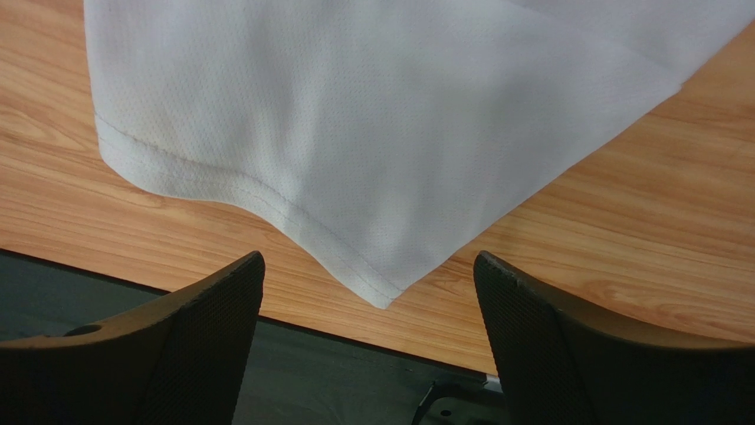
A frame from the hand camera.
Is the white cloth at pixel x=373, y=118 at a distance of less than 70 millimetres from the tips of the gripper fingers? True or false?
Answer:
true
